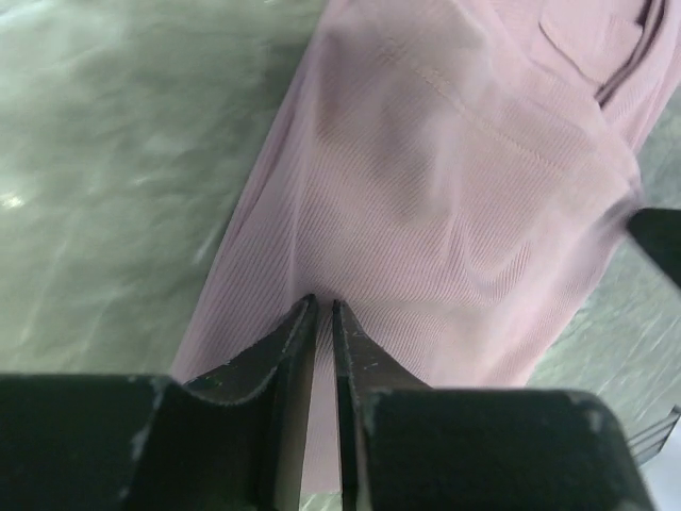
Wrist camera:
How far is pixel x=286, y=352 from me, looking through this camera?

9.4 centimeters

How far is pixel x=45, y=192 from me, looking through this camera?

10.0 centimeters

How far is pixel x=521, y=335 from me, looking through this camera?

23.0 centimeters

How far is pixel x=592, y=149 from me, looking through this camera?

19.0 centimeters

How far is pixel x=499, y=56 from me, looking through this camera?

14.8 centimeters

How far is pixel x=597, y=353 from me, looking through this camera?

32.2 centimeters

